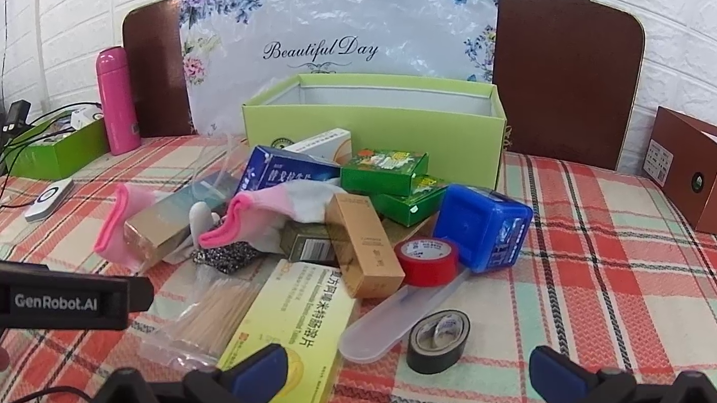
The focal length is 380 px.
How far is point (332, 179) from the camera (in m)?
0.311
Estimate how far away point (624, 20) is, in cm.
37.2
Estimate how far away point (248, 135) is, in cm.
38.1
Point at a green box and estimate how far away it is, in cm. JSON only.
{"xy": [452, 120], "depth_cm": 34.2}
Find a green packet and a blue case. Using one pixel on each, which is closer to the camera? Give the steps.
Green packet: pixel (370, 173), depth: about 30.3 cm
Blue case: pixel (486, 223), depth: about 27.0 cm
Comparison: 27.0 < 30.3
Answer: blue case
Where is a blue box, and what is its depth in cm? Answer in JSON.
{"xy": [272, 166], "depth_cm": 24.4}
